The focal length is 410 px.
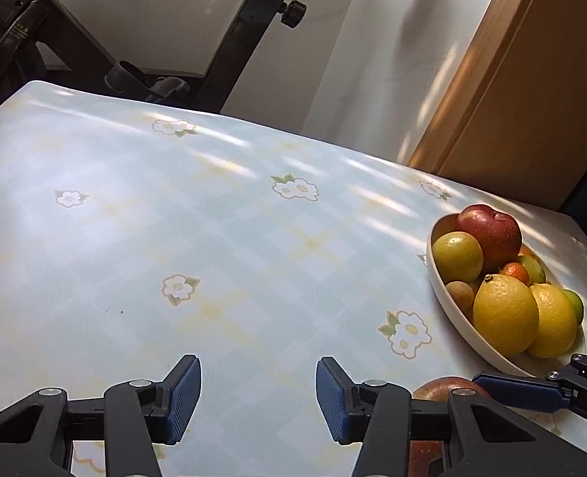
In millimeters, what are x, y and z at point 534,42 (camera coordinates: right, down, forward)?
(322, -261, 427)

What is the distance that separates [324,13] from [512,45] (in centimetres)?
62.4

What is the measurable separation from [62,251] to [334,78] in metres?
0.886

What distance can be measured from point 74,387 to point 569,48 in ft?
2.153

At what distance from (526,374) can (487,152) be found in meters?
0.385

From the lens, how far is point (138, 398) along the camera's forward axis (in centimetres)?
8.9

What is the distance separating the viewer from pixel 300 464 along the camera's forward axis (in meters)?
0.190

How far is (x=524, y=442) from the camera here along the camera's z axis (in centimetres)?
6.5

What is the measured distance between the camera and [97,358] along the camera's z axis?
0.193m

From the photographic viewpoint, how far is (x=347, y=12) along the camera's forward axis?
3.055ft

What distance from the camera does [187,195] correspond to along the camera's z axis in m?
0.316

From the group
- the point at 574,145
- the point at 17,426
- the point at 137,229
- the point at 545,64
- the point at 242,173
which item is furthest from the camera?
the point at 574,145

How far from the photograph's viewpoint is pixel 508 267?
31.6cm

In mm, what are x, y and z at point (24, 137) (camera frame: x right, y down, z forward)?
(-240, -97, 305)

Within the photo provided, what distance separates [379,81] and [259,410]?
71.5 centimetres

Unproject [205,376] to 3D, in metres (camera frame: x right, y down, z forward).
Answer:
(-0.047, 0.075, 0.210)

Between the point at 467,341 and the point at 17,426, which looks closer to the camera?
the point at 17,426

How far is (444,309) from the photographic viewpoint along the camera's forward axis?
0.301 meters

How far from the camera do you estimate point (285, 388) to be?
0.727ft

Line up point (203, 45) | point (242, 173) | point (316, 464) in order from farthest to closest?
point (203, 45)
point (242, 173)
point (316, 464)

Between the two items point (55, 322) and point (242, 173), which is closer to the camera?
point (55, 322)

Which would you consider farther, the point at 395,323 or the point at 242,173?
the point at 242,173

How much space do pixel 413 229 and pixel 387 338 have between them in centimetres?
15.0
